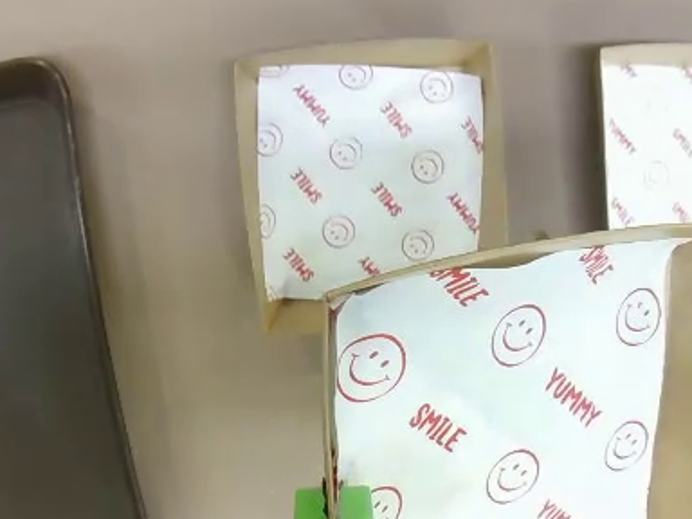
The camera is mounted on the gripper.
Give me the depth of the spot at x=271, y=170. (in cm) Reply in plain English.
=> The camera is 35 centimetres from the spot at x=271, y=170.
How far do you reckon the spot at x=137, y=370 is from the spot at x=31, y=134 (cm)? Reply in plain English.
=> My estimate is 16 centimetres.
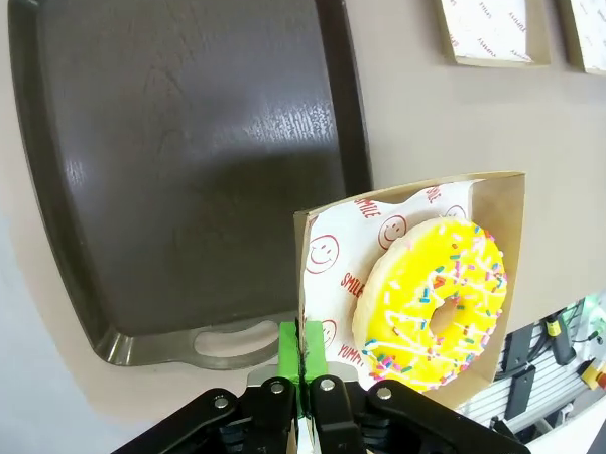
Give me the depth of the spot at x=345, y=140. (in cm) Reply in plain English.
=> The camera is 31 centimetres from the spot at x=345, y=140.
How far do you reckon the spot at x=527, y=90 is from the spot at x=282, y=257 (cm)? Reply in plain English.
=> My estimate is 32 centimetres.
